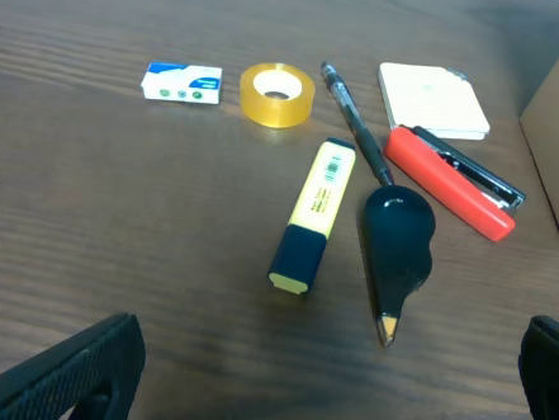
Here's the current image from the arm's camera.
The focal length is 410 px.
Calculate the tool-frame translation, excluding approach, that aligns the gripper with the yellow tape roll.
3.9 cm left; 0.0 cm up.
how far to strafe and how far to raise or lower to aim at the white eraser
10.3 cm left; 1.2 cm up.
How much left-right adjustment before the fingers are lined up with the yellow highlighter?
0.8 cm left.
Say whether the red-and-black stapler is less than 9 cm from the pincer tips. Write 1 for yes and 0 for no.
0
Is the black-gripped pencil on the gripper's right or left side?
Right.
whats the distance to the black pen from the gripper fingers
25.4 cm.
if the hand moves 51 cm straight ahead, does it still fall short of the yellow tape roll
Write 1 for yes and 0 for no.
0
